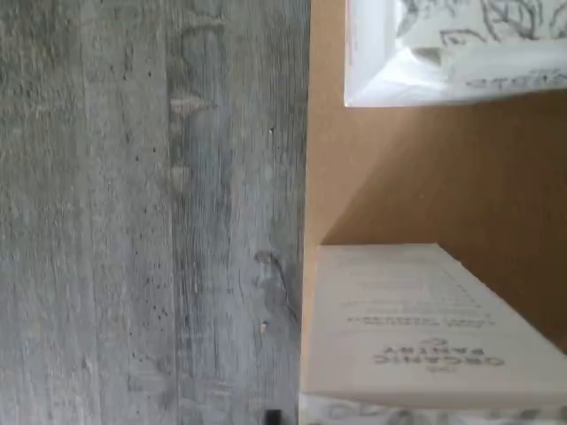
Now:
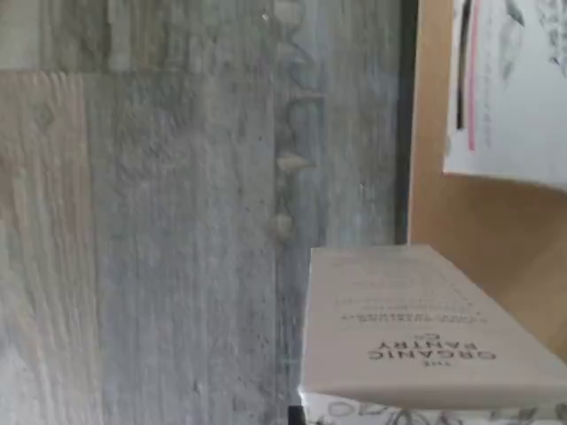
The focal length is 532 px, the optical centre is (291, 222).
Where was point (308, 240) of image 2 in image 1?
[210, 195]
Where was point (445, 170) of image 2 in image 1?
[346, 103]
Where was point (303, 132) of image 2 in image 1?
[200, 67]
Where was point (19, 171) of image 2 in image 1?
out of view
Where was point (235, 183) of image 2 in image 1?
[121, 128]
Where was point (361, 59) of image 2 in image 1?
out of view
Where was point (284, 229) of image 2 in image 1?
[181, 183]
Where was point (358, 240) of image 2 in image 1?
[267, 196]
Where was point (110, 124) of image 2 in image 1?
out of view
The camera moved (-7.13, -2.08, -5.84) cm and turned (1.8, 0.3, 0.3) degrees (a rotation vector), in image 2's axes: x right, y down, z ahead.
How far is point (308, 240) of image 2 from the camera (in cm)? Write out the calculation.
In image 1: (210, 195)
Lens distortion: small
Without the rotation = (210, 195) rotated by (-1.8, -0.3, -0.3) degrees = (207, 212)
Shift in x = 207 - 308 = -101 px
Pixels from centre = 207 - 291 = -84 px
Depth = (focal length × move right - pixels from centre × move ahead) / shift = (532 × (-7.13) - (-84) × (-5.84)) / (-101) = (-3793.16 - 490.56) / (-101) = -4283.72 / (-101) = 42.4 cm
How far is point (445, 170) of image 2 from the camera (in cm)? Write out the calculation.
In image 1: (346, 103)
Lens distortion: small
Without the rotation = (346, 103) rotated by (-1.8, -0.3, -0.3) degrees = (342, 120)
Shift in x = 342 - 445 = -103 px
Pixels from centre = 342 - 291 = 51 px
Depth = (focal length × move right - pixels from centre × move ahead) / shift = (532 × (-7.13) - 51 × (-5.84)) / (-103) = (-3793.16 - (-297.84)) / (-103) = -3495.32 / (-103) = 33.9 cm
